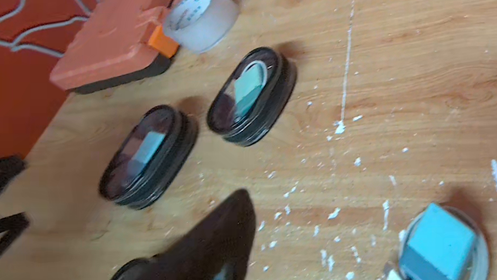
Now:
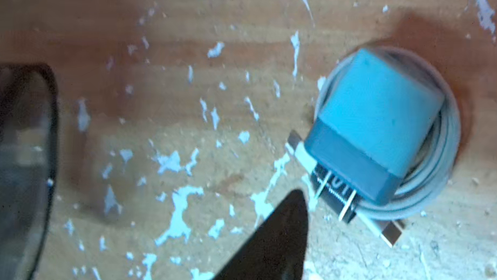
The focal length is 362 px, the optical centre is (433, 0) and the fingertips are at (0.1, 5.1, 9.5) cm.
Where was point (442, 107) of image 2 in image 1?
[477, 246]
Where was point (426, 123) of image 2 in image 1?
[469, 251]
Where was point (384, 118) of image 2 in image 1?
[446, 243]
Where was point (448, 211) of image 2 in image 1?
out of view
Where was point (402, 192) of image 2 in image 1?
out of view
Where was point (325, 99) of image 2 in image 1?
[406, 243]
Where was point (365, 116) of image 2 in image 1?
[435, 242]
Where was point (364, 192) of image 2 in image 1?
out of view
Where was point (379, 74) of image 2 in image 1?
[443, 218]
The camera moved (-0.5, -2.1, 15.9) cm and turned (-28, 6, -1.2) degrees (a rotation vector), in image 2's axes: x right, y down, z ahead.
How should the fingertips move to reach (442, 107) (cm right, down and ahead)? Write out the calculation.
Same point in image 1: (477, 246)
Lens distortion: small, but non-square pixels can throw off triangulation
Estimated depth ≈ 16.0 cm
Right of the camera ≈ 0.4 cm
Down from the camera ≈ 4.4 cm
Offset = (right, down, depth) − fingertips = (0.4, 4.4, 16.0) − (0.1, 5.1, 9.5) = (0.3, -0.7, 6.5) cm
Would the fingertips close on that exact spot? no
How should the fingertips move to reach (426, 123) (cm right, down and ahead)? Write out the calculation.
Same point in image 1: (469, 251)
Lens distortion: small, but non-square pixels can throw off triangulation
Estimated depth ≈ 14.3 cm
Right of the camera ≈ -0.3 cm
Down from the camera ≈ 4.5 cm
Offset = (right, down, depth) − fingertips = (-0.3, 4.5, 14.3) − (0.1, 5.1, 9.5) = (-0.4, -0.6, 4.8) cm
Would the fingertips close on that exact spot? no
